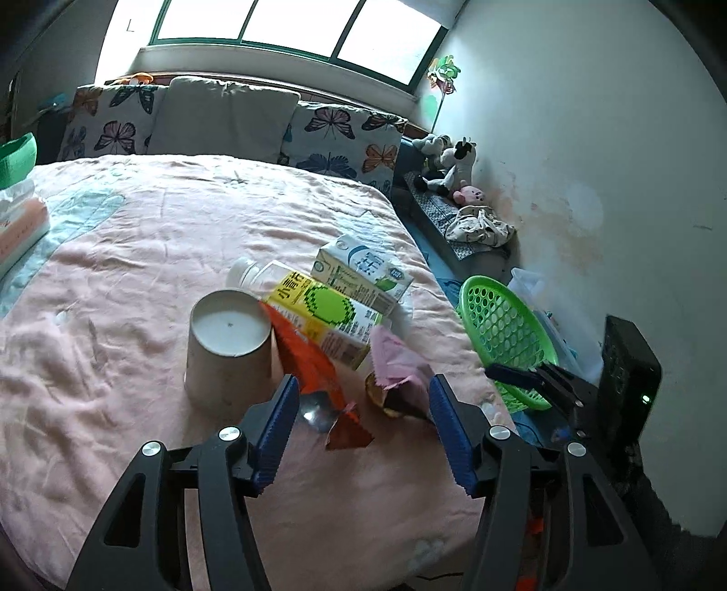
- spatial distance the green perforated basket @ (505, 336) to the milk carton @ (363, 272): 413 mm.
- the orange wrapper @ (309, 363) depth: 165 mm.
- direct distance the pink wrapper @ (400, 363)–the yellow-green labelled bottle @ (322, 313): 82 mm.
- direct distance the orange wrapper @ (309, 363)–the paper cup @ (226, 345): 51 mm.
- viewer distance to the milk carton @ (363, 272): 311 mm.
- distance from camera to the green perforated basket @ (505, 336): 560 mm.
